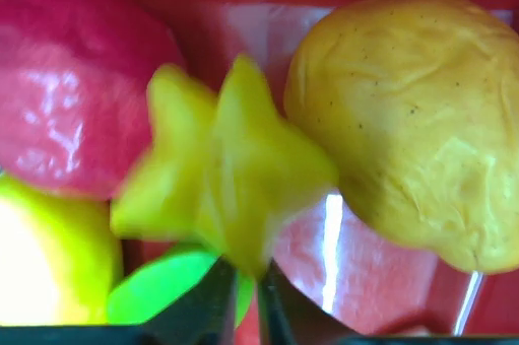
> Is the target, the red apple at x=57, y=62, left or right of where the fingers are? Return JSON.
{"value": "left"}
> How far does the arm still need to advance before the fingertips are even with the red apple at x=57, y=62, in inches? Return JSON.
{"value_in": 0.8}
